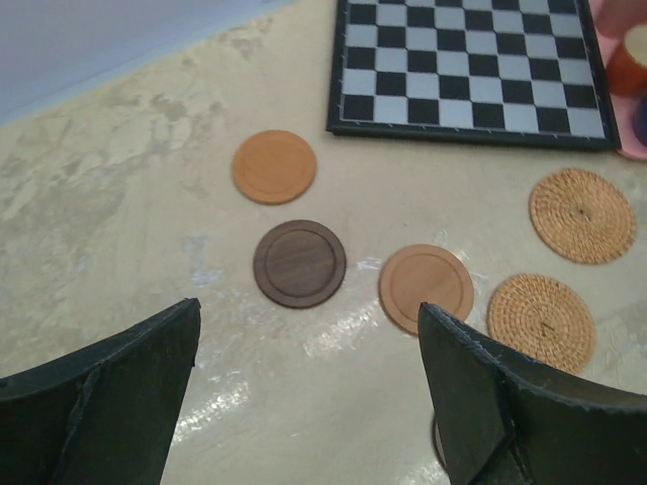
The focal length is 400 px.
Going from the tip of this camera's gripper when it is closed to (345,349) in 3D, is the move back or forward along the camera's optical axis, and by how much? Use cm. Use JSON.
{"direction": "forward", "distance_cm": 21.2}

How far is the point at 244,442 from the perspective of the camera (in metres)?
0.332

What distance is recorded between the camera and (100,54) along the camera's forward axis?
47.2 cm

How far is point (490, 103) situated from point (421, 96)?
7.7cm

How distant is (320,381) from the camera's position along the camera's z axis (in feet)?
1.149

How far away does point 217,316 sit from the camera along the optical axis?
0.369 m

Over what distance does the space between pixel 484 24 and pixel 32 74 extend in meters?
0.537

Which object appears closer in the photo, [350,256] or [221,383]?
[221,383]

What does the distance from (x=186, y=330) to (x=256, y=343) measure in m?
0.238

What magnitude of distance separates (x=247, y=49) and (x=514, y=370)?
1.658ft

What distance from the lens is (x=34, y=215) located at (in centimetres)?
40.4

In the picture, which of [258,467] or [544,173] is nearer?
[258,467]

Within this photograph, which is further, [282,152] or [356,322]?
[282,152]

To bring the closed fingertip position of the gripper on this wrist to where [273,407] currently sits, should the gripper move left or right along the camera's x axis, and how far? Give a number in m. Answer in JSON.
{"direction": "left", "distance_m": 0.041}

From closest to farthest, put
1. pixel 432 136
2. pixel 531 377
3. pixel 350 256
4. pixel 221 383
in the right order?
pixel 531 377
pixel 221 383
pixel 350 256
pixel 432 136

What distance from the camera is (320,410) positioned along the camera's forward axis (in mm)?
342

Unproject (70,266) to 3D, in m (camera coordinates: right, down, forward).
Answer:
(-0.256, 0.020, 0.385)

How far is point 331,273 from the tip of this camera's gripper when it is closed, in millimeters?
232

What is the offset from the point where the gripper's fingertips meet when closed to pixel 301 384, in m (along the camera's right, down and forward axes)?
(-0.017, 0.099, 0.201)

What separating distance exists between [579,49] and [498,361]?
0.524 meters

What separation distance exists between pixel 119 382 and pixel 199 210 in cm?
33.8

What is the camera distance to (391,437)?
335 mm

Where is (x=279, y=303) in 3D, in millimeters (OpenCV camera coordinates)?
(-47, 54, 371)

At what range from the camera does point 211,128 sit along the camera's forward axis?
0.443 metres

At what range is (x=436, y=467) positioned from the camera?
327mm

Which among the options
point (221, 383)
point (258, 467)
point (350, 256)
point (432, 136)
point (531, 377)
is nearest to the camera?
point (531, 377)

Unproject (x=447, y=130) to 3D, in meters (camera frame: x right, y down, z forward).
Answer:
(0.125, -0.123, 0.420)
